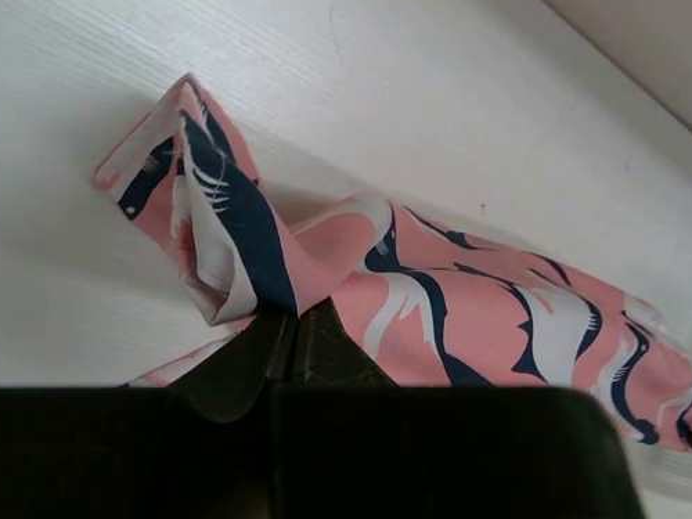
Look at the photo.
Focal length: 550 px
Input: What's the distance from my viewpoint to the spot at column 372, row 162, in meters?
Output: 0.400 meters
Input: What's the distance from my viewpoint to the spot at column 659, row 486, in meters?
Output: 0.700 meters
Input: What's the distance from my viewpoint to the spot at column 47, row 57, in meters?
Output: 0.292 meters
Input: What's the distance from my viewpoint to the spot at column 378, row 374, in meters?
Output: 0.088 meters
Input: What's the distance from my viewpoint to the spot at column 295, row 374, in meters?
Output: 0.088 meters
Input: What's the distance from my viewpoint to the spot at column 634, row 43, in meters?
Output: 0.418 meters
